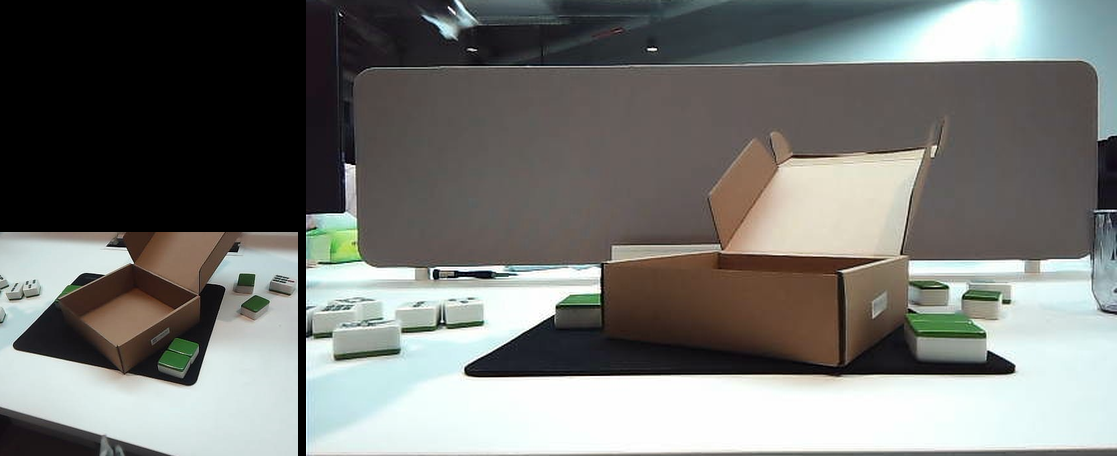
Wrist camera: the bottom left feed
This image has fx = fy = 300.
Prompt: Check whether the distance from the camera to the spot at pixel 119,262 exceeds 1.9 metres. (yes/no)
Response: no

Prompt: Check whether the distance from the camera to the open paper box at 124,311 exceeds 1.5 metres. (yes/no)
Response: no

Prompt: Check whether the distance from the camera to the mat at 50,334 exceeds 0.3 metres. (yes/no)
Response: yes

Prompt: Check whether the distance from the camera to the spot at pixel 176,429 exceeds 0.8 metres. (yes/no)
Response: no

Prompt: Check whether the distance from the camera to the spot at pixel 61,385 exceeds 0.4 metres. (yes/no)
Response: yes

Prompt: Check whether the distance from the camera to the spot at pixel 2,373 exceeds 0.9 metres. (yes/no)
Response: no

